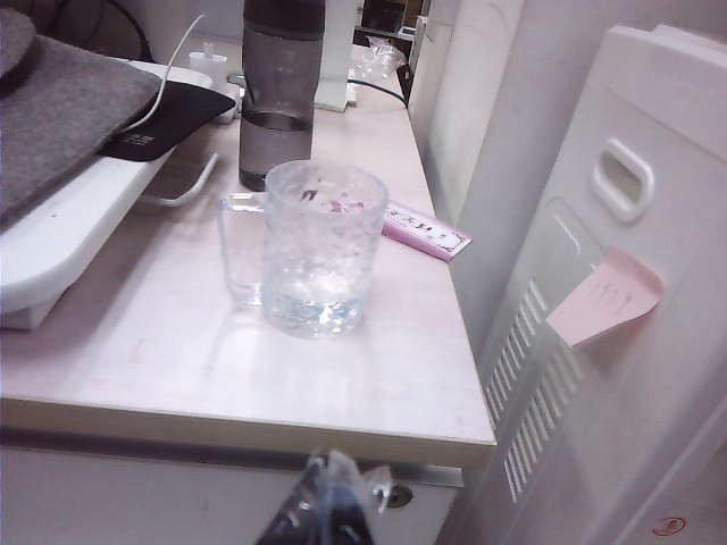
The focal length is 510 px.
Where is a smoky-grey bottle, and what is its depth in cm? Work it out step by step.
Position in the image: (281, 92)
Edge pixels: (244, 94), (314, 96)
Apparent span = √((314 − 244)² + (96 − 94)²) = 70 px
Real span ≈ 6.4 cm
Distance from the camera = focal length × real span ÷ apparent span = 510 × 6.4 ÷ 70 = 46.6 cm
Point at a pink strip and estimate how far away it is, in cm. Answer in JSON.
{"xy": [422, 232], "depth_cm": 48.3}
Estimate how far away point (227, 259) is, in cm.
40.9
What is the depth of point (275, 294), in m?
0.34
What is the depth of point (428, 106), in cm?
83.6
